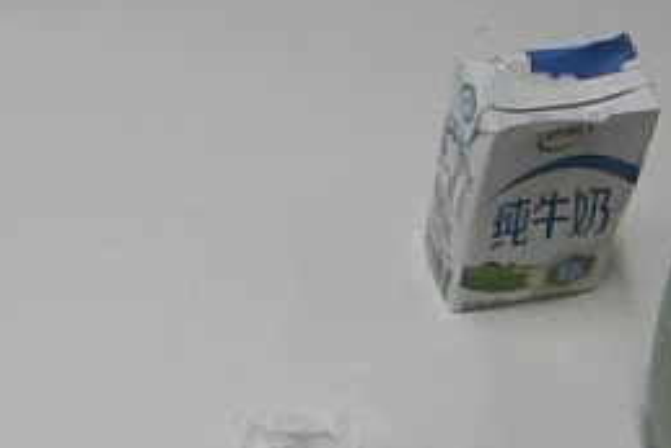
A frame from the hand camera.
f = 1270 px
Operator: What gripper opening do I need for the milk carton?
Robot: The milk carton has a width of 7.6 cm.
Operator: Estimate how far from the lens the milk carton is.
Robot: From where the picture was taken, the milk carton is about 43.9 cm away.
